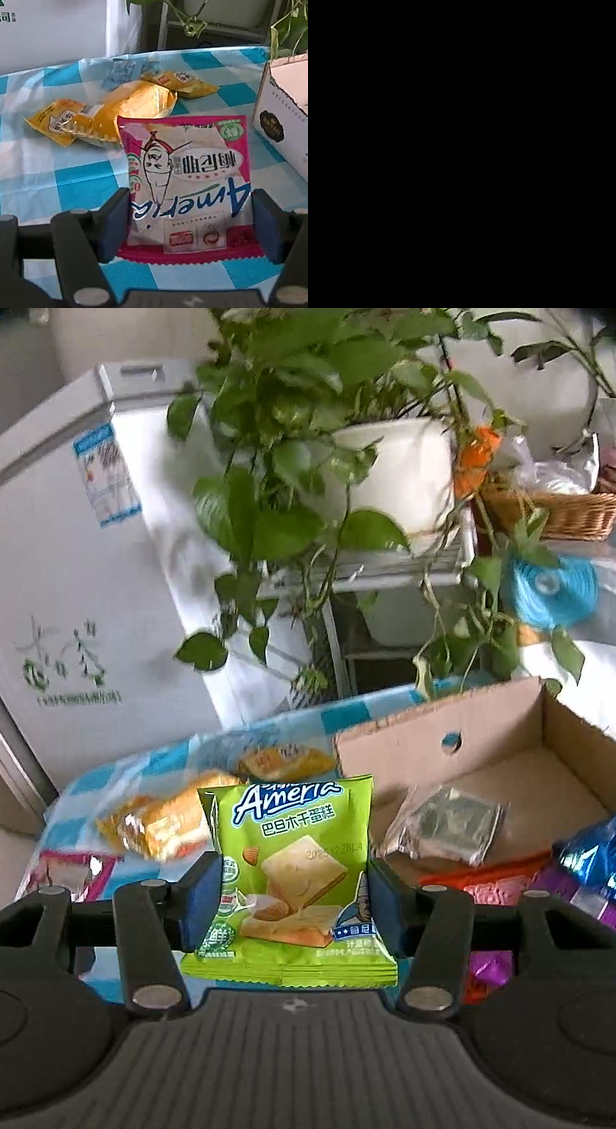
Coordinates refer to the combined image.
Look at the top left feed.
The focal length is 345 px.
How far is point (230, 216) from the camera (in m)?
0.127
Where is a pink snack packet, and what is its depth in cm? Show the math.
Pixel: (190, 190)
Edge pixels: (130, 190), (250, 189)
Apparent size = sqrt((250 - 130)**2 + (190 - 189)**2) = 120 px
True size ~ 4.7 cm
Depth = focal length * true size / apparent size = 345 * 4.7 / 120 = 13.5 cm
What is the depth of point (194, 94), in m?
0.442
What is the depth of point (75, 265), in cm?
6.9
